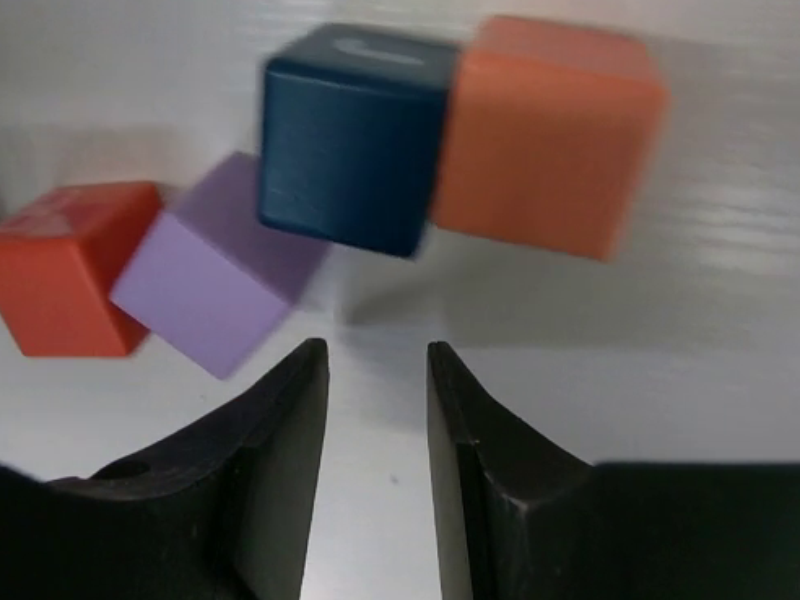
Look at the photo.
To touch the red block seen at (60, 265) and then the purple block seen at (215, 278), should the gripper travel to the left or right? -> Right
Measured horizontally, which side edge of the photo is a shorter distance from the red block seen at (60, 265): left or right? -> Left
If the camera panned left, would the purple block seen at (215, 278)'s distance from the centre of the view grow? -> No
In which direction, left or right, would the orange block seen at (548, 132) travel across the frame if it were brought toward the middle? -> Left
